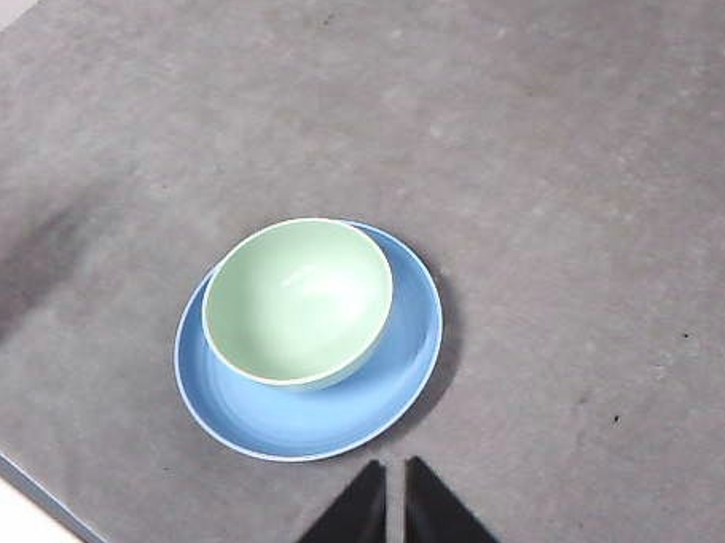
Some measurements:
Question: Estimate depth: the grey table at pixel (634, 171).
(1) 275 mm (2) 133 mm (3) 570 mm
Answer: 3

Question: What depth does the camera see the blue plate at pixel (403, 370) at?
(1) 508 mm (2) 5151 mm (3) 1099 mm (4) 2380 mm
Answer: 1

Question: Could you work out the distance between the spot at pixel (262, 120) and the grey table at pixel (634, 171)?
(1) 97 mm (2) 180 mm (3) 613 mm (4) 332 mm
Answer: 4

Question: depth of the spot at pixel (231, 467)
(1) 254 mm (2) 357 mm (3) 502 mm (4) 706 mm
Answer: 3

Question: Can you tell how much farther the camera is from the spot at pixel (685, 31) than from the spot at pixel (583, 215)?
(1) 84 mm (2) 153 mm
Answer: 1

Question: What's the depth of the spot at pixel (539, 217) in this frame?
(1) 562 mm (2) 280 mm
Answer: 1

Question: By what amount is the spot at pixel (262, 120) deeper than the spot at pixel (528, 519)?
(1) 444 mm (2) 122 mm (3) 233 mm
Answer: 3

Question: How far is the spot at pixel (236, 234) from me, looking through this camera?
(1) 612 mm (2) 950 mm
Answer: 1

